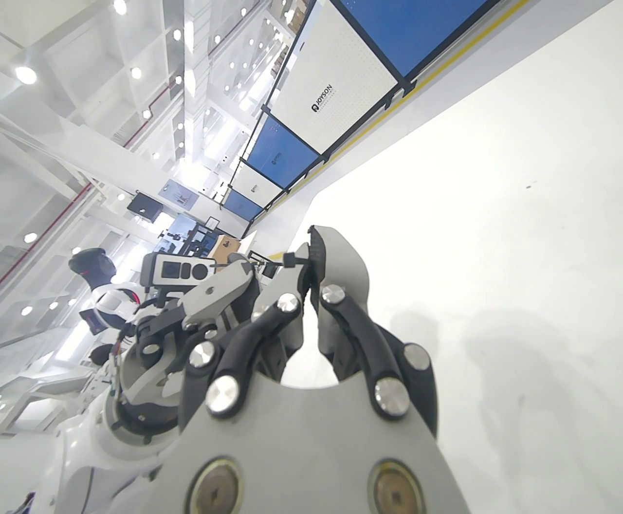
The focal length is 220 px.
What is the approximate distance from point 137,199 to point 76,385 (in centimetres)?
286.9

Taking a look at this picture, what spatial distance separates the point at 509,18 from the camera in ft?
4.339

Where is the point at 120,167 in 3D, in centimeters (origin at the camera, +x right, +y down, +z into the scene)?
(-332.0, -118.1, 347.0)

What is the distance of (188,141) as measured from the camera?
196.78 inches

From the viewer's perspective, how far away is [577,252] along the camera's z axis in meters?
0.155

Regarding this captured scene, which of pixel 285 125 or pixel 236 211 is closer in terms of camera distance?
pixel 285 125

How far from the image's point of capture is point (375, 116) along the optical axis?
7.446ft

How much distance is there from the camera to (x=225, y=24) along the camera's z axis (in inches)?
169.85

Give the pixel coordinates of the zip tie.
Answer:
(290, 259)

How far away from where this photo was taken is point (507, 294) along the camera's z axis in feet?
0.580

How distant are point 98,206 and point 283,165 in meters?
3.692

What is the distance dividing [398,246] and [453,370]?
0.525 feet

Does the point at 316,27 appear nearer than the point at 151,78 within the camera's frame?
Yes

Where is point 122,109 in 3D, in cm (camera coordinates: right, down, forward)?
(-359.6, -231.1, 380.0)

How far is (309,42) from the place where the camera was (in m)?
1.761

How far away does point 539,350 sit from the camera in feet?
0.480

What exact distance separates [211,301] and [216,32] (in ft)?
20.334

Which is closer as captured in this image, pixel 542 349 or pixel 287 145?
pixel 542 349
